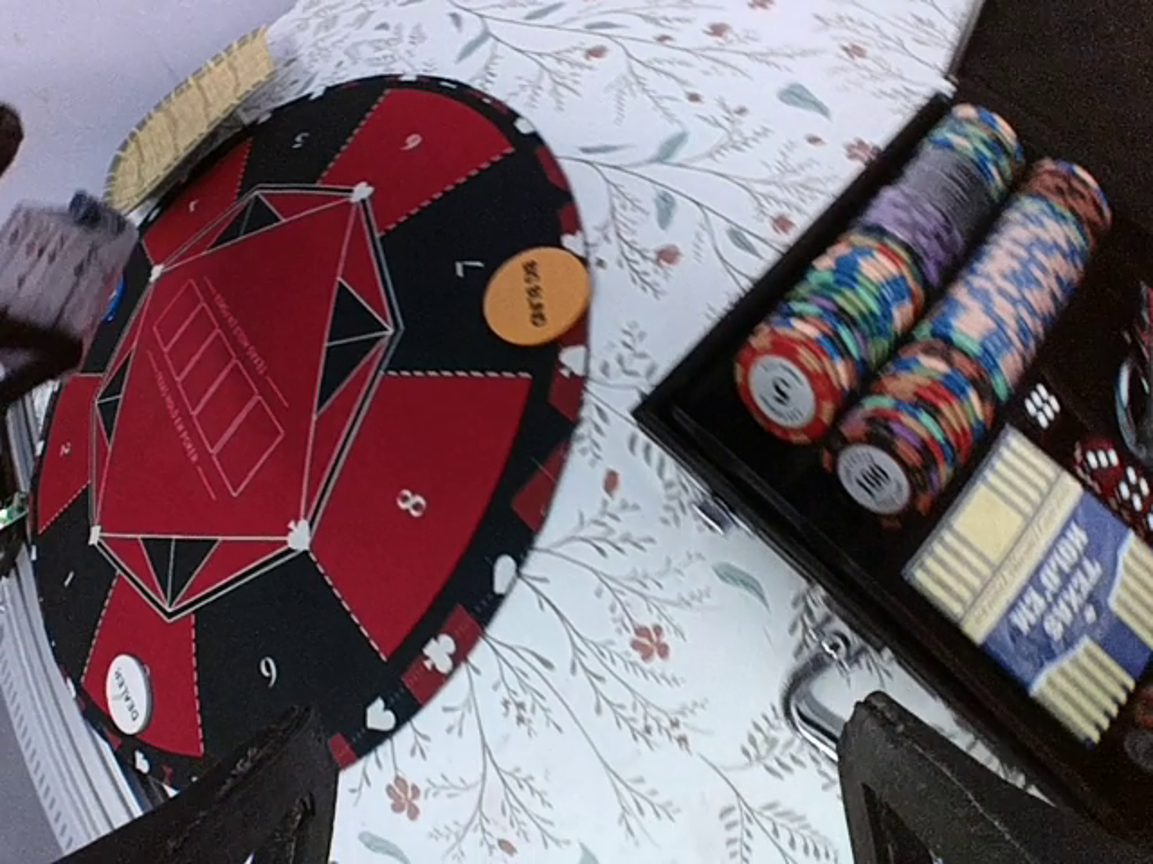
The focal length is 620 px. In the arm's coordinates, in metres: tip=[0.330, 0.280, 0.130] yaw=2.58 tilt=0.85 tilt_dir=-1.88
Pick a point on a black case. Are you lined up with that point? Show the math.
Black case: at (1054, 72)
Spot straight below the gripper: (681, 695)
Gap right in the picture ~ 0.190 m
Gap up in the picture ~ 0.209 m
Picture right, in the arm's axes = (cos(yaw), sin(yaw)) = (cos(2.58), sin(2.58)) = (-0.846, 0.533)
Picture up, in the arm's axes = (-sin(yaw), cos(yaw)) = (-0.533, -0.846)
Move = gap right * picture right + gap up * picture up = 0.190 * (-0.846, 0.533) + 0.209 * (-0.533, -0.846) = (-0.272, -0.076) m
Target = tip + move = (0.330, 0.280) + (-0.272, -0.076) = (0.058, 0.204) m
Distance to move = sqrt((-0.272)**2 + (-0.076)**2) = 0.282 m
Lined up (within 0.02 m)? 0.282 >= 0.02, so no
